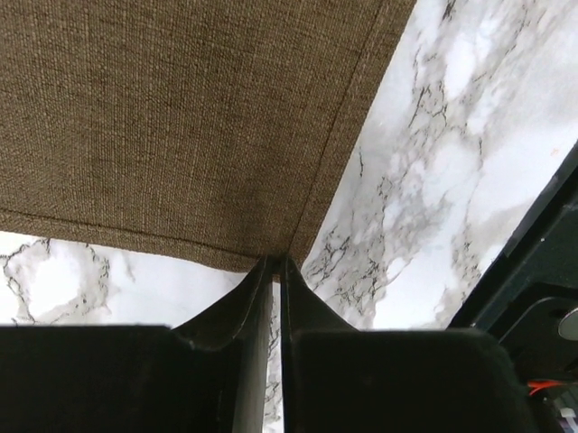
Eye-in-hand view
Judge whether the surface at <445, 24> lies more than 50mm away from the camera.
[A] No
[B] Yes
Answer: B
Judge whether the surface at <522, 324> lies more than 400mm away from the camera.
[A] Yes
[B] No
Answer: B
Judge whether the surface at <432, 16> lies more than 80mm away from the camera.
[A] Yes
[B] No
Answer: A
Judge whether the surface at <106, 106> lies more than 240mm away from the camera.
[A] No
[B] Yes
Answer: A
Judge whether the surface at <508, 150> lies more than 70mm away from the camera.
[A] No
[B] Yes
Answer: B
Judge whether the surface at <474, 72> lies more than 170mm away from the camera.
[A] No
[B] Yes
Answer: A
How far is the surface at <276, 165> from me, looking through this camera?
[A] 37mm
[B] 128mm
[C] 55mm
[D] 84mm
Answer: B
